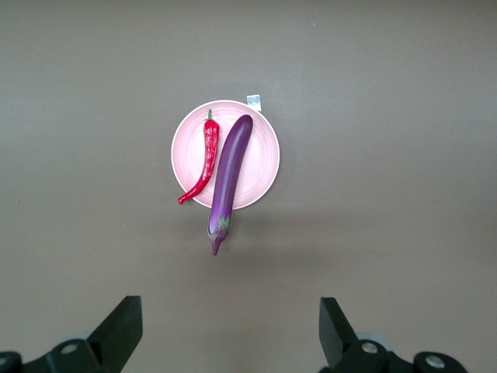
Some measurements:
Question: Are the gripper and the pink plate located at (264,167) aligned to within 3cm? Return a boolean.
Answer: false

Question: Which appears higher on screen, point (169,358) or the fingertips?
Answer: The fingertips are higher in the image.

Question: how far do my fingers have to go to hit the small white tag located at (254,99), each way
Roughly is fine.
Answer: Travel 2cm to the right, 19cm up and 40cm forward.

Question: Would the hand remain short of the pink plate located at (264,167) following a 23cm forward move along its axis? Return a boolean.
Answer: true

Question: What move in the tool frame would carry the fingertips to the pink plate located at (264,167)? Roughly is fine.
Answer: In the end effector's own frame, reaching the pink plate located at (264,167) takes a move of 3cm to the right, 7cm up and 40cm forward.

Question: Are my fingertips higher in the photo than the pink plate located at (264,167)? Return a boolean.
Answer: False.

